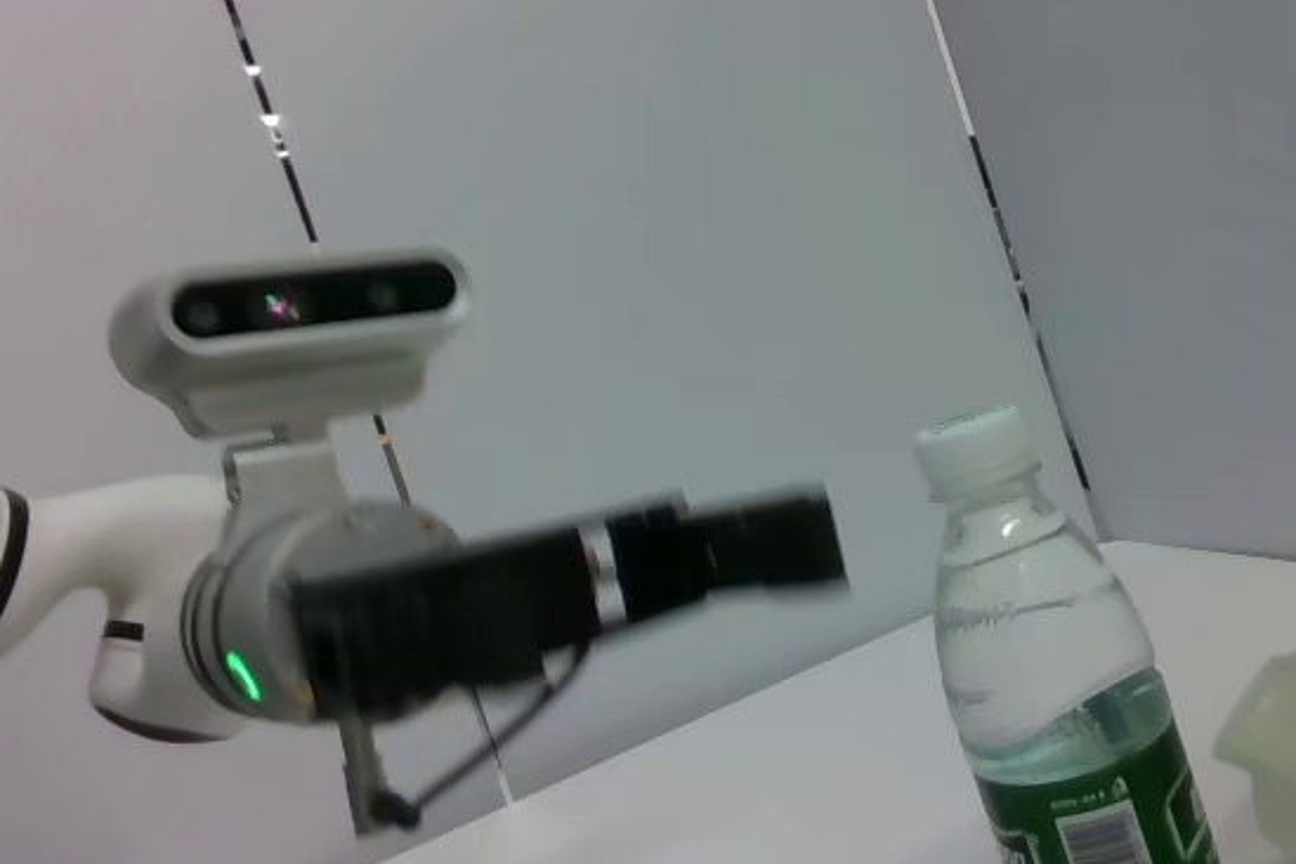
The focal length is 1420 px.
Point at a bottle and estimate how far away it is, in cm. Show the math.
Pixel: (1056, 695)
Opposite edges: (949, 706), (1151, 642)
Apparent size = sqrt((1151 - 949)**2 + (706 - 642)**2) = 212 px
Physical size ~ 6.0 cm
Distance = focal length * physical size / apparent size = 1420 * 6.0 / 212 = 40.2 cm
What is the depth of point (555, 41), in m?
0.843
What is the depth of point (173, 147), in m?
0.781
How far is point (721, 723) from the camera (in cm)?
82.2
